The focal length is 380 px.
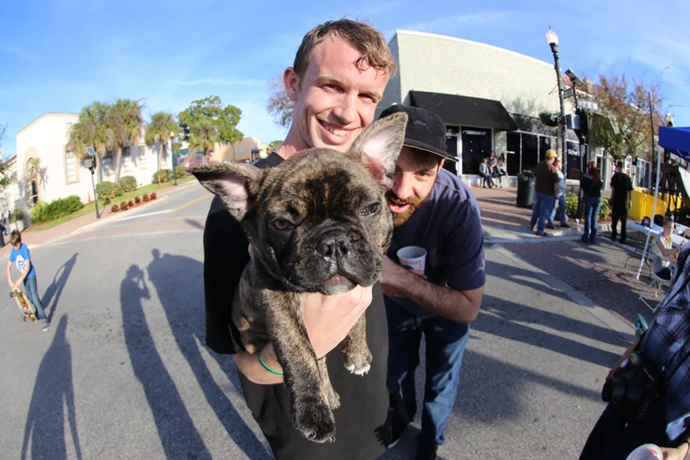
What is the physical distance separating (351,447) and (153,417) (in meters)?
3.62

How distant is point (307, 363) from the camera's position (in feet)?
6.17

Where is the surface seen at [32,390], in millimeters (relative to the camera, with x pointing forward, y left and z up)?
(5297, 4392, -2262)

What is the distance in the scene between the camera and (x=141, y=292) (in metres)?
9.09

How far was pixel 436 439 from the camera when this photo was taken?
3.55 m

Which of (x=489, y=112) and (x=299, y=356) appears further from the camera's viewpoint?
(x=489, y=112)

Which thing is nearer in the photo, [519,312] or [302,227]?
[302,227]

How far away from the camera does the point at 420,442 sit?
3658mm

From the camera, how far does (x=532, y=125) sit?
28938 mm

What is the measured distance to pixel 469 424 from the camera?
13.8 ft

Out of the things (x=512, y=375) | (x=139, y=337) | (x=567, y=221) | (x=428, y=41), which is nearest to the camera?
(x=512, y=375)

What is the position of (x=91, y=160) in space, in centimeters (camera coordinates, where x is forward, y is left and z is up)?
(2552, 1716, 472)

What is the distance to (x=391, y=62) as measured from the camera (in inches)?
88.6

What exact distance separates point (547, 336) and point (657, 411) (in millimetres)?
4050

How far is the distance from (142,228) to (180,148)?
57.4 meters

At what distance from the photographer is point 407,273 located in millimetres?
2957

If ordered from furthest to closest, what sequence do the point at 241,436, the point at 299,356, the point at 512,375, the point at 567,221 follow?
the point at 567,221 > the point at 512,375 > the point at 241,436 > the point at 299,356

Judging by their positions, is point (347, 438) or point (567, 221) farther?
point (567, 221)

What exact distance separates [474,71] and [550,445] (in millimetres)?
27957

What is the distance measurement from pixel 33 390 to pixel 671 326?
7.28 metres

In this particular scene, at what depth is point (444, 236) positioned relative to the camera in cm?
300

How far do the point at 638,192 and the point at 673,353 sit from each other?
53.8 ft

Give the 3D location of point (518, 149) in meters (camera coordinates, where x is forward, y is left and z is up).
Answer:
(28.30, -13.06, 6.04)
